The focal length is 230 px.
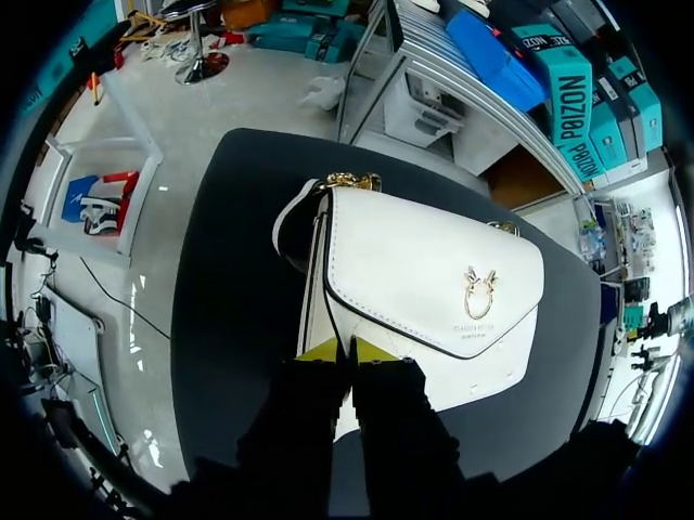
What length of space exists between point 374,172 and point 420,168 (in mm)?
55

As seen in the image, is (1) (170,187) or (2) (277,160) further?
(1) (170,187)

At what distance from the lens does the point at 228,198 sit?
15.8cm

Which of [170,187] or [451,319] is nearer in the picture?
[451,319]

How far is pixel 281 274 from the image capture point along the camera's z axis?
0.160m

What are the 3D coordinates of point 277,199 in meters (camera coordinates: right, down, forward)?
(-0.054, -0.045, 0.168)

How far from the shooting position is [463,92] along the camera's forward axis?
375mm

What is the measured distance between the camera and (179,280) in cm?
14.1

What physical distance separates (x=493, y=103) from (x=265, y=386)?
2.203 feet

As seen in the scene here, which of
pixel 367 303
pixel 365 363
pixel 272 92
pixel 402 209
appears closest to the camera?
pixel 365 363

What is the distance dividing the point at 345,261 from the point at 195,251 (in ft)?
0.382

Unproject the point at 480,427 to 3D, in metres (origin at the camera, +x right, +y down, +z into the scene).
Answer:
(0.169, 0.212, 0.191)

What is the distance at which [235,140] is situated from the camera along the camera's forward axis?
0.167 metres

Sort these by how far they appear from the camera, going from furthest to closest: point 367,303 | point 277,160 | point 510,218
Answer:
point 510,218 > point 277,160 > point 367,303

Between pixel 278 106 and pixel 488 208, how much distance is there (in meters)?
1.164

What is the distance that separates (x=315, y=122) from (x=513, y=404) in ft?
4.153

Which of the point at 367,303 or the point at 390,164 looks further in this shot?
the point at 390,164

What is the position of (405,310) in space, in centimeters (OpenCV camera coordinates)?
(3.3, 3.0, 12.6)

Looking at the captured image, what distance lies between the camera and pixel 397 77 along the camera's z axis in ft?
1.291

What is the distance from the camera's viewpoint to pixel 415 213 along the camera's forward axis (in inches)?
5.55

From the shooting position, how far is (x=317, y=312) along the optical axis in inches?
4.64

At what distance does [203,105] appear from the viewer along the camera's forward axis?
864 mm

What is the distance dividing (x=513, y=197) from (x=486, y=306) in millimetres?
1257
